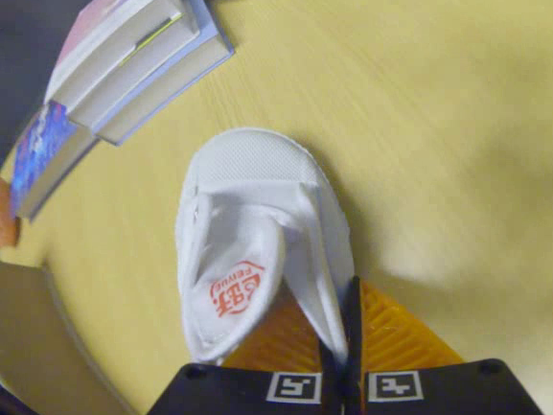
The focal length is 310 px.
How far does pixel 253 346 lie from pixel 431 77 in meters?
0.213

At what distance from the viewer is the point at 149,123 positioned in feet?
0.923

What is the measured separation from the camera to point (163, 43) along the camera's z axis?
23.3cm

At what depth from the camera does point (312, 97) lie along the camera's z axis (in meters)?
0.216

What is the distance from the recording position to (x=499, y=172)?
0.154 m

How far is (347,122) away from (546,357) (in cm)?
22.9

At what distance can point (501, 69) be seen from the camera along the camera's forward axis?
0.522ft

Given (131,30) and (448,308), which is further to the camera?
(131,30)

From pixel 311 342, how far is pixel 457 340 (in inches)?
4.35

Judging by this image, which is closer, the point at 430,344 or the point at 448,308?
the point at 430,344

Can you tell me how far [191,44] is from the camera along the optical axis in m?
0.240

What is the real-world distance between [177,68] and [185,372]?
0.270m

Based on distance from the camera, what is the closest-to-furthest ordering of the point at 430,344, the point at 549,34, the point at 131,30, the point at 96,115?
the point at 430,344 < the point at 549,34 < the point at 131,30 < the point at 96,115

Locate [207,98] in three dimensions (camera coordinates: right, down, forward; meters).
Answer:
(-0.064, -0.106, 0.257)

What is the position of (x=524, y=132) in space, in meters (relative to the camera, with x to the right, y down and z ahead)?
(0.156, -0.051, 0.149)

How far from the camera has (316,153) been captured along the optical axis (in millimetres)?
206

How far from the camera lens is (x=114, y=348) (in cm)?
25.7

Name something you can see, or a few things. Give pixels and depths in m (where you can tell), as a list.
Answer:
- flat light-brown cardboard panel (21, 340)
- wooden table (491, 101): 0.161 m
- white shoe (262, 225)
- blue book (45, 152)
